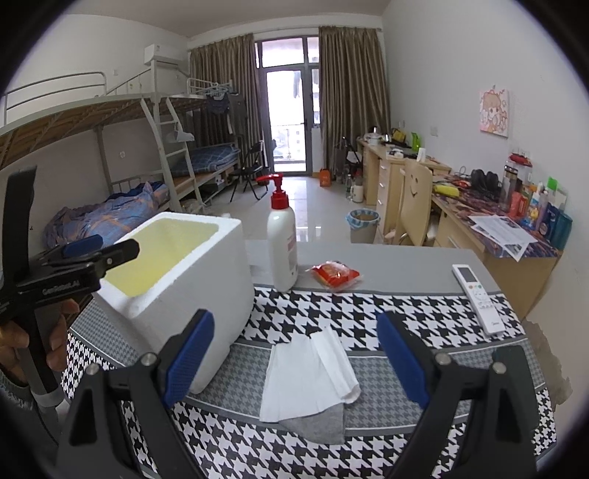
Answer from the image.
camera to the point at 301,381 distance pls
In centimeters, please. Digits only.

24

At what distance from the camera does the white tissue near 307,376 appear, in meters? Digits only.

0.24

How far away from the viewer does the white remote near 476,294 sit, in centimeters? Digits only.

31

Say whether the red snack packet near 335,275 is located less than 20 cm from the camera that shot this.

no

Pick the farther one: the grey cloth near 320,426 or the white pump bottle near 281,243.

white pump bottle

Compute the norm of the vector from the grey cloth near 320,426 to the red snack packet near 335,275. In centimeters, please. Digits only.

25

